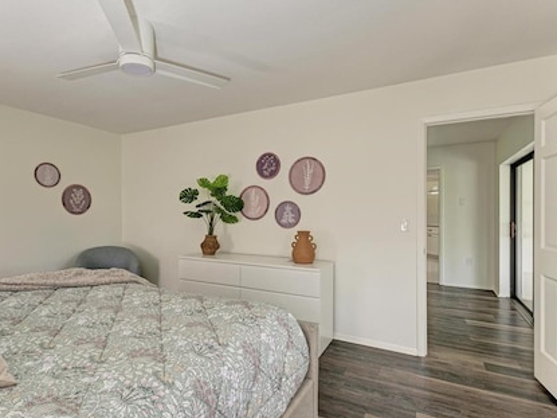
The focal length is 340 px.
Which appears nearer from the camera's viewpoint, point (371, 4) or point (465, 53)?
point (371, 4)

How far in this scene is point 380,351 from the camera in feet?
10.7

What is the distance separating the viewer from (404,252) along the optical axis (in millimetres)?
3277

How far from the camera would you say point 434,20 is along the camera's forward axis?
2182mm

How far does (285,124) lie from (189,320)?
8.51 ft

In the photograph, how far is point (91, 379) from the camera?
109cm

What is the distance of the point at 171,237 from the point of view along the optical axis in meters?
4.45

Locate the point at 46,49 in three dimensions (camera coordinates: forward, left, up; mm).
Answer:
(2244, 1633, 1119)

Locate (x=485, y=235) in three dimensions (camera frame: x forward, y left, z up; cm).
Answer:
(579, -323, -43)

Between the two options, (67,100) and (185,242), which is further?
(185,242)

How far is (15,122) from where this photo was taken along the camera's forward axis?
3460 millimetres

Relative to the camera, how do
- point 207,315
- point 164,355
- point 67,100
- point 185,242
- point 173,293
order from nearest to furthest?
point 164,355, point 207,315, point 173,293, point 67,100, point 185,242

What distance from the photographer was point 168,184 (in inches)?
176

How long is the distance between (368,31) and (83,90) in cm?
253

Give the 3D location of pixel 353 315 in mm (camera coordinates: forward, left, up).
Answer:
(3466, -719, -1051)

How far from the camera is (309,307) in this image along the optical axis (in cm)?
314

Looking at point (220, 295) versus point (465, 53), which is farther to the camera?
point (220, 295)

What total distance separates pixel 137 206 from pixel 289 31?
3382 mm

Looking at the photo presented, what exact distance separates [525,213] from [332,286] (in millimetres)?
3264

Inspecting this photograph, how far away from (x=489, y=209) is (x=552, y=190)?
348cm

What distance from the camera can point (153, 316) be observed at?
5.90 feet

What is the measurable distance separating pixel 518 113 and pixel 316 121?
167 cm

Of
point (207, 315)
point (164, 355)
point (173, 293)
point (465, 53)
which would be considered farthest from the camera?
point (465, 53)
